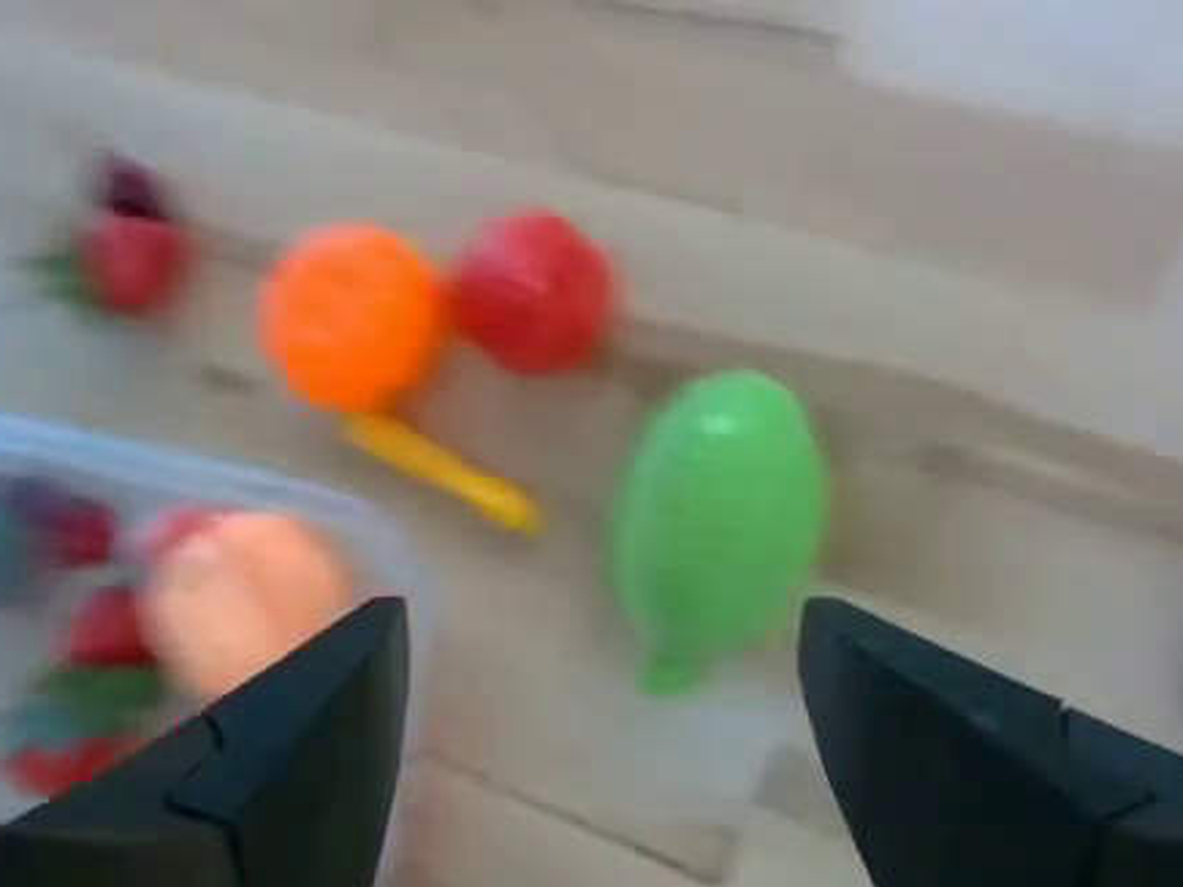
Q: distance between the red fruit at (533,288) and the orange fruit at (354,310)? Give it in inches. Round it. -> Approx. 2 inches
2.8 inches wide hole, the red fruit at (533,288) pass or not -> Yes
